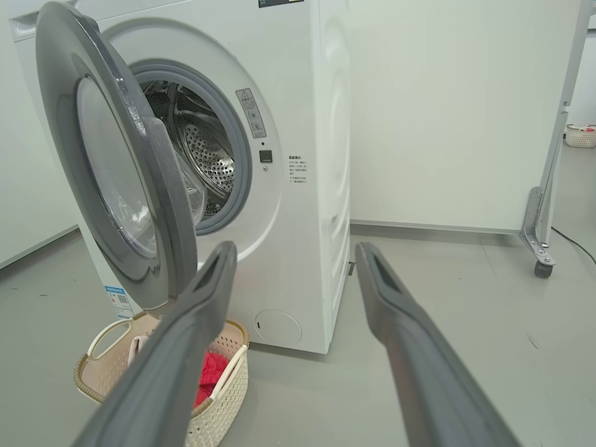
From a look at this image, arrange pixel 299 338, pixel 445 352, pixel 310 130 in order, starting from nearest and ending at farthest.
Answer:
pixel 445 352, pixel 310 130, pixel 299 338

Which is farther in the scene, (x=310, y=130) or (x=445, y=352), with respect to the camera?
(x=310, y=130)

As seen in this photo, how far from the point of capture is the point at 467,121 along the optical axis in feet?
2.985

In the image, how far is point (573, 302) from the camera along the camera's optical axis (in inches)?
30.45

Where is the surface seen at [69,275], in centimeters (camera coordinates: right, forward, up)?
(-83.7, 106.7, -19.0)

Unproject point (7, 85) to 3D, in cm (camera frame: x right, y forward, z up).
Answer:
(-100.0, 95.8, 47.4)

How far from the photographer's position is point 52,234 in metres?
1.152

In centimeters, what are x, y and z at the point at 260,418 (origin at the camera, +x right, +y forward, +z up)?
(-6.9, 55.1, -35.5)

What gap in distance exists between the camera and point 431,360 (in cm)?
6.6

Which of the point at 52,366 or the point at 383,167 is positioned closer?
the point at 52,366

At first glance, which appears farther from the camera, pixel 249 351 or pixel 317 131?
pixel 249 351

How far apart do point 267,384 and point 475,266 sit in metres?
0.719

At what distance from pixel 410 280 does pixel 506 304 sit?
0.237 meters

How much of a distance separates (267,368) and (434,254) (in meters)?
0.679

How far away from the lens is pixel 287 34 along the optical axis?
16.13 inches

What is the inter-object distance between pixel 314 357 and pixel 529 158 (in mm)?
837

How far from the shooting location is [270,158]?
49.8cm

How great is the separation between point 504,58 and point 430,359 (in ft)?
3.398

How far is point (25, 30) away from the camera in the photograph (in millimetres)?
475

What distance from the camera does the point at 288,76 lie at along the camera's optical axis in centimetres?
43.2

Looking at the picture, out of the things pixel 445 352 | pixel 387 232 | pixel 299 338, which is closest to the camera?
pixel 445 352

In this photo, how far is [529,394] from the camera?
22.26 inches

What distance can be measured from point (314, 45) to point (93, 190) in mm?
501
